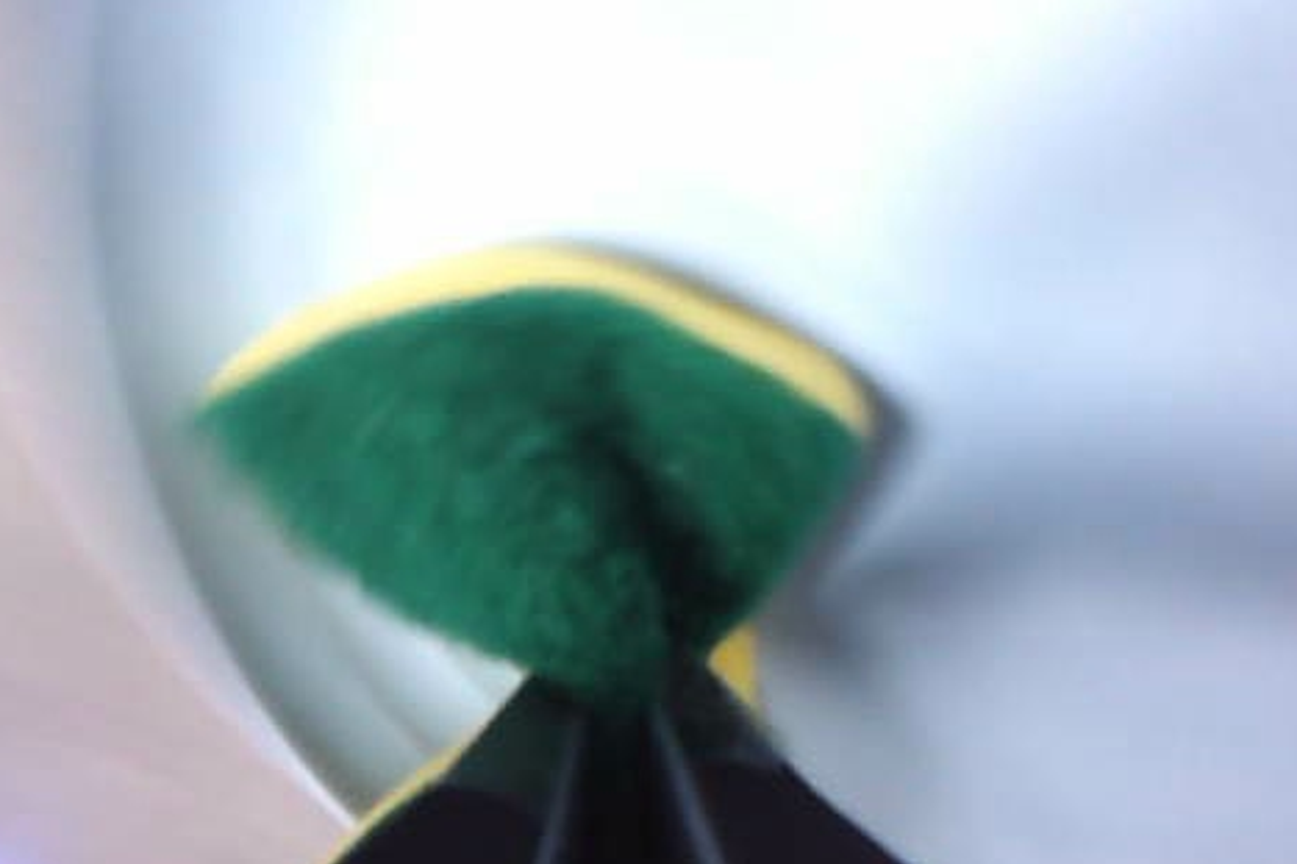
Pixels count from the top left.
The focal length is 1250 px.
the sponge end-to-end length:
85 millimeters
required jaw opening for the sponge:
57 millimeters
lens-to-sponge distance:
159 millimeters
